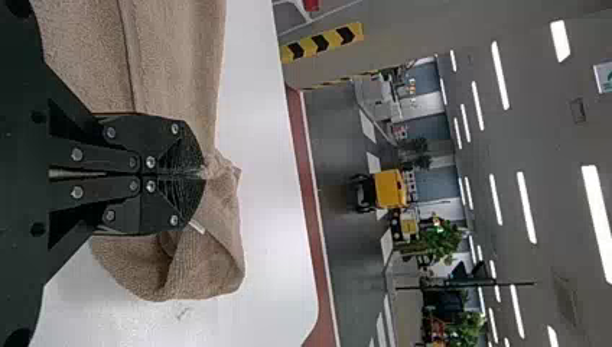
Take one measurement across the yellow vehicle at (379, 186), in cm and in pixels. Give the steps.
Actual size ≈ 51.5 cm
Edges: (377, 173), (383, 207)
Size in the image = sqrt((383 - 377)^2 + (207 - 173)^2) = 35 px
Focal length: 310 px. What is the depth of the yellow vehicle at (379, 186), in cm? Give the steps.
Distance = focal length * actual size / size in the image = 310 * 51.5 / 35 = 456.1 cm
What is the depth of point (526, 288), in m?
6.24
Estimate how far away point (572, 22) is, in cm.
311.7
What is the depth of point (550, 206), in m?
4.42
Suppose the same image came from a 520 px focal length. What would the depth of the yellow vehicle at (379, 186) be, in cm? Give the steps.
Distance = focal length * actual size / size in the image = 520 * 51.5 / 35 = 765.1 cm
